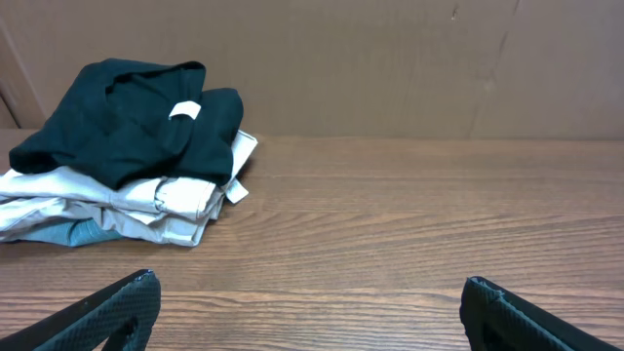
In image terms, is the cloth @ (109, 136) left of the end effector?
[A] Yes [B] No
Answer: A
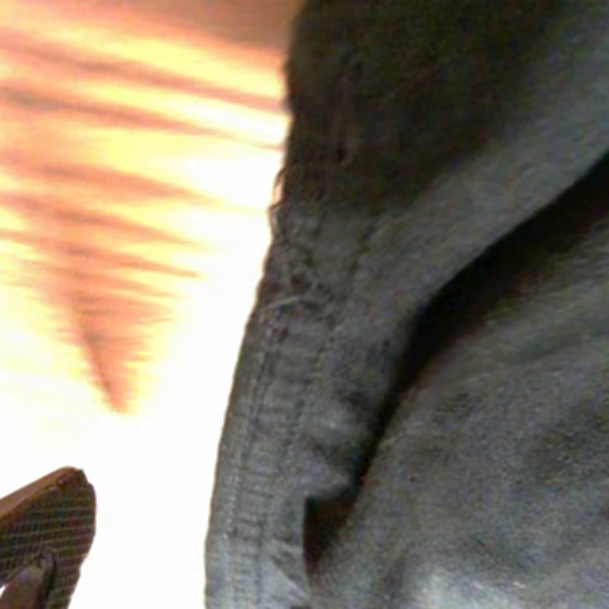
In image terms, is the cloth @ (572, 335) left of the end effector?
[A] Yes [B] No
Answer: B
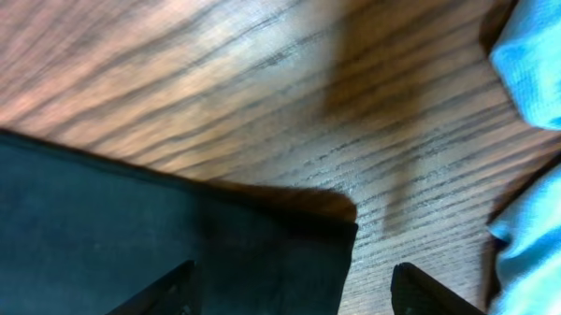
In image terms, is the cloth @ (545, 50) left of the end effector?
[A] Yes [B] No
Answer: B
